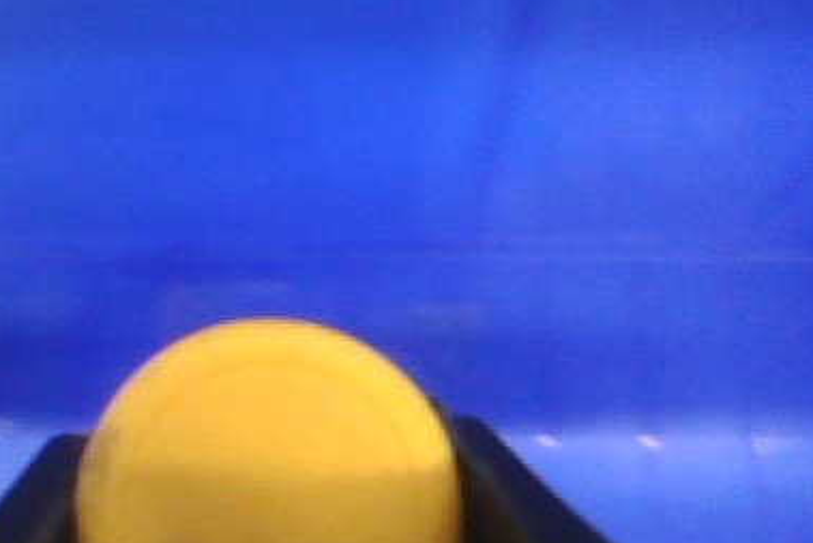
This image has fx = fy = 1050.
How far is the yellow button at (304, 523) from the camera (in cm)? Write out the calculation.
Actual size ≈ 3.5 cm
Edge pixels: (78, 523), (460, 523)
Apparent size = 460 − 78 = 382 px
Depth = focal length × actual size / apparent size = 1050 × 3.5 / 382 = 9.6 cm
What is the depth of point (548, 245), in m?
0.255
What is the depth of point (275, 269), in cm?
26.3
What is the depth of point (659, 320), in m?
0.249
